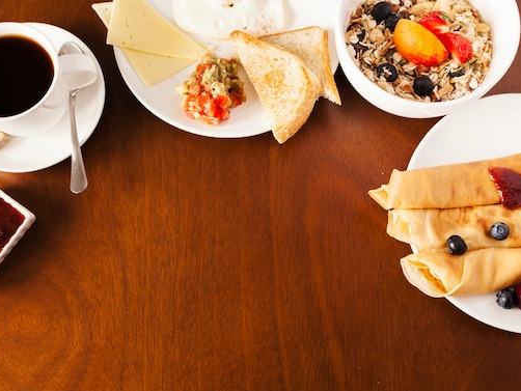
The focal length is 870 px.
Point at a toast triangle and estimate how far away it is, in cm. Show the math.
Pixel: (278, 83)
Edge pixels: (241, 31), (303, 123)
Apparent size = sqrt((303 - 241)^2 + (123 - 31)^2) = 111 px
Physical size: about 10.3 cm
Distance from the camera = focal length * physical size / apparent size = 870 * 10.3 / 111 = 80.7 cm
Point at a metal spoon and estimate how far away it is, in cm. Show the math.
Pixel: (74, 84)
Edge pixels: (74, 43), (78, 193)
Apparent size = sqrt((78 - 74)^2 + (193 - 43)^2) = 150 px
Physical size: about 13.5 cm
Distance from the camera = focal length * physical size / apparent size = 870 * 13.5 / 150 = 78.3 cm
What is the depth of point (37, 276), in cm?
78.4
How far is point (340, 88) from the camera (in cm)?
82.9
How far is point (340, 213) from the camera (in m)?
0.808
